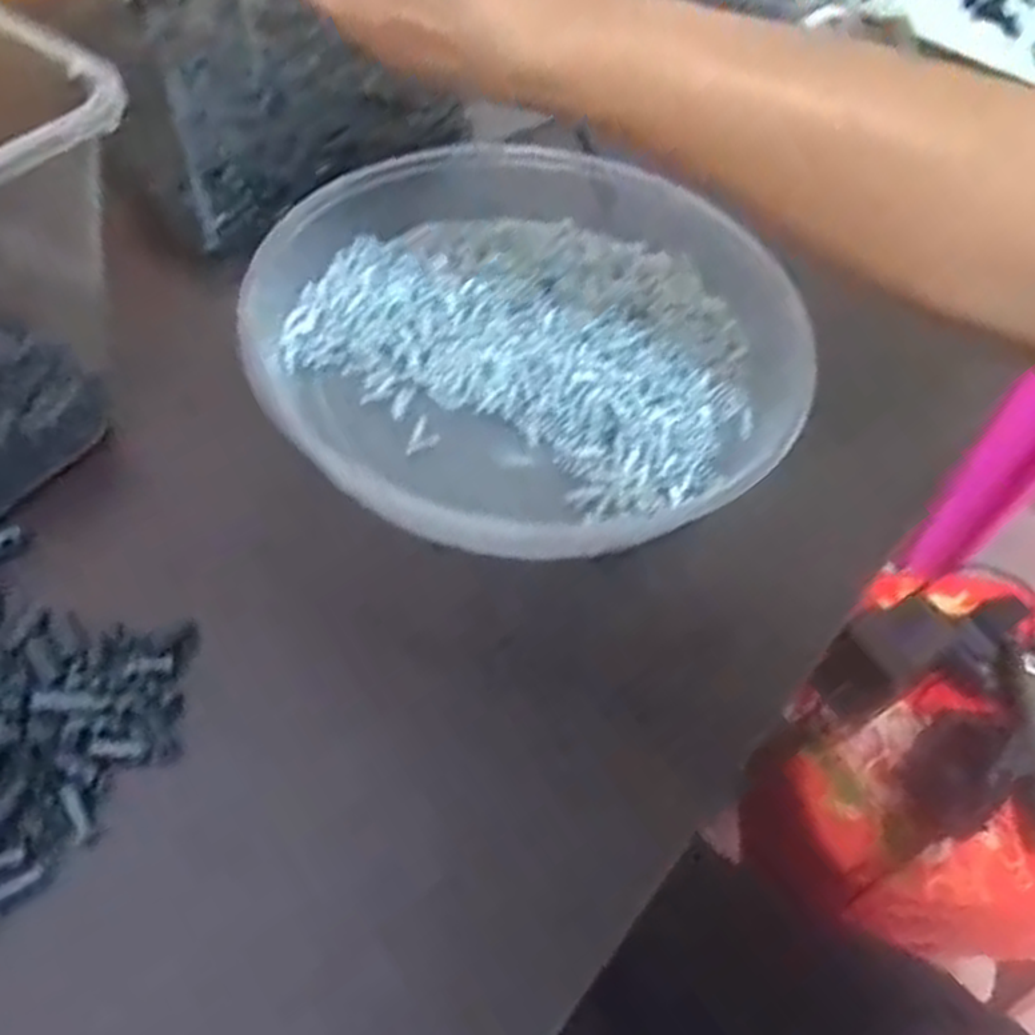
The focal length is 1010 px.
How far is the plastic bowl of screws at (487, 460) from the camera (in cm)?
44.2
